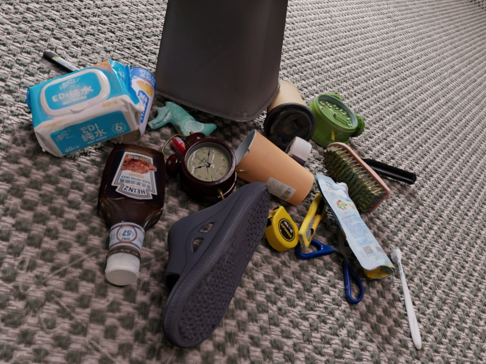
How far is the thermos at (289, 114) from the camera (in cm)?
92.0
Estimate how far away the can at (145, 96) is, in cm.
73.7
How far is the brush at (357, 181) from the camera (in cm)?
91.8
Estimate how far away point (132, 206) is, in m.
0.593
